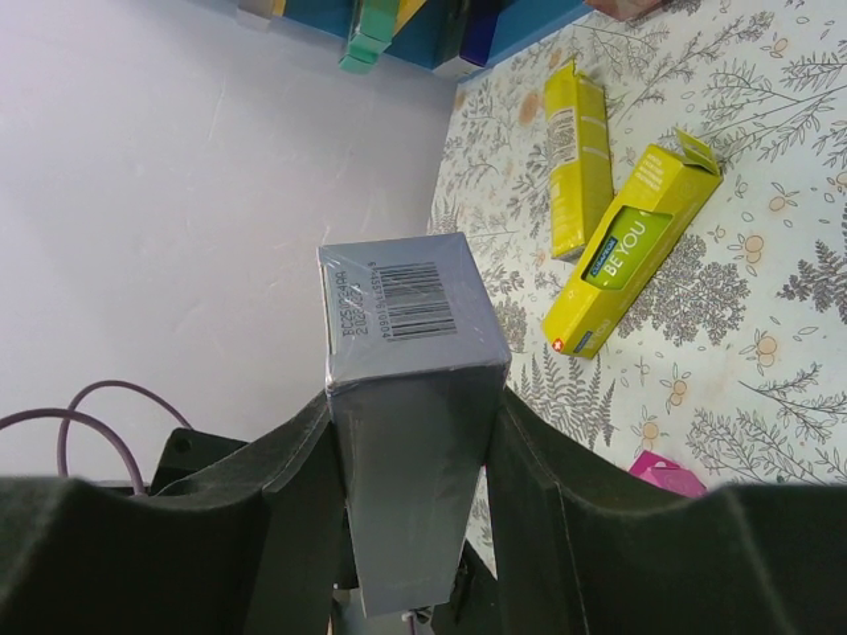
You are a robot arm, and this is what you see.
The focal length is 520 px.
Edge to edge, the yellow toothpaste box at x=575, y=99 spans 0.05 m.
